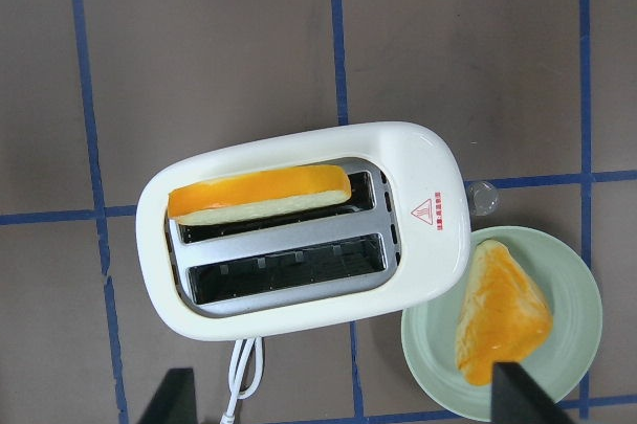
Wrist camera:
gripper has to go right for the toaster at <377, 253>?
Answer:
Yes
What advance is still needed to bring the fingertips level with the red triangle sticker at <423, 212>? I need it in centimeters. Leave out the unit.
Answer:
16.2
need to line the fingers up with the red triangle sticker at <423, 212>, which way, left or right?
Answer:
right
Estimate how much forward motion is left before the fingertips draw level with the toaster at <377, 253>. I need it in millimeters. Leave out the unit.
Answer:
173
